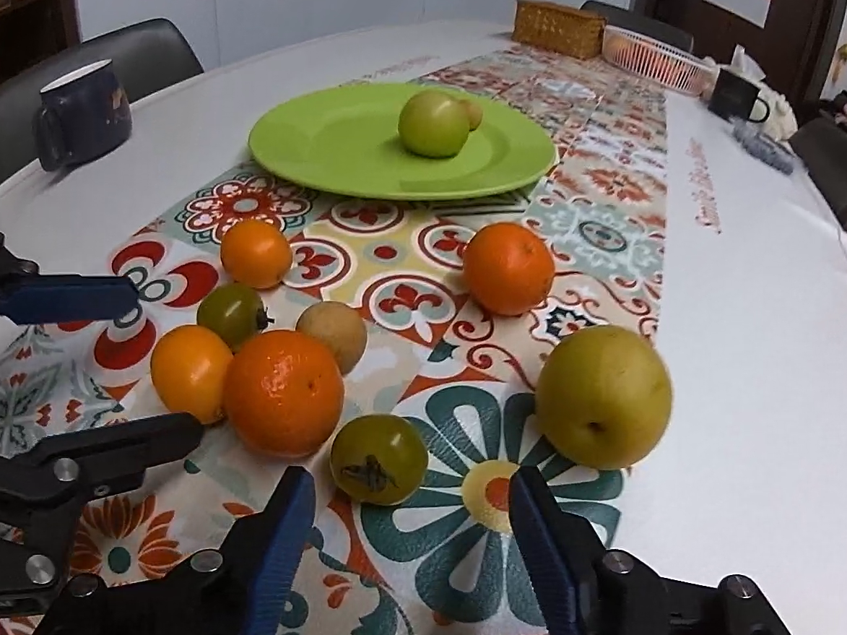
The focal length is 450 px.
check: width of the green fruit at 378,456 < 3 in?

Yes

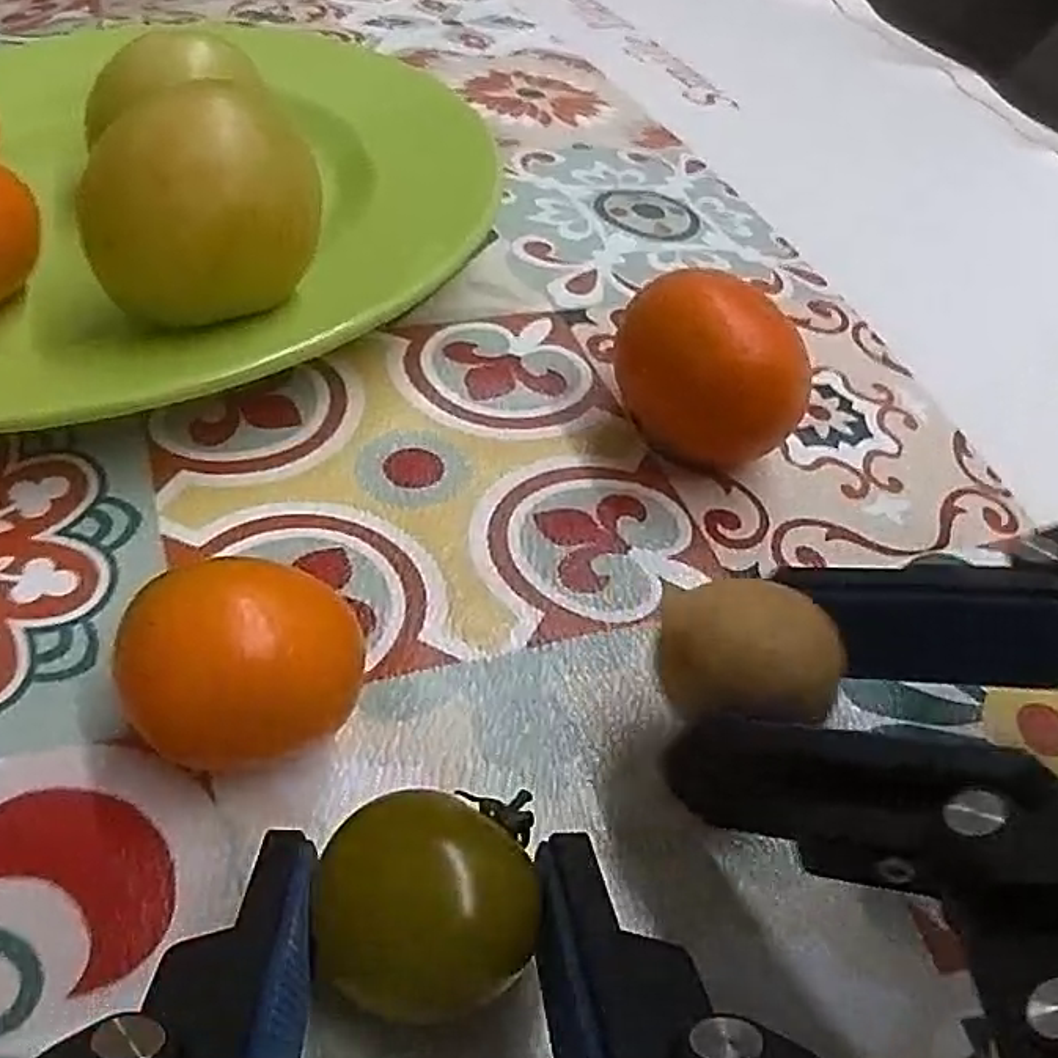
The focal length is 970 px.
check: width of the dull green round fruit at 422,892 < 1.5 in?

Yes

